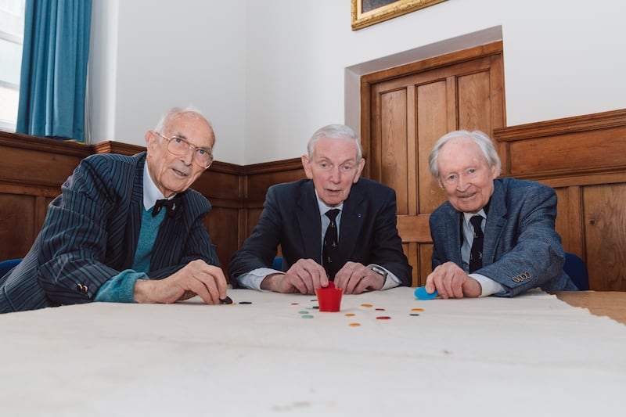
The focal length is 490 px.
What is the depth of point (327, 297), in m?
1.230
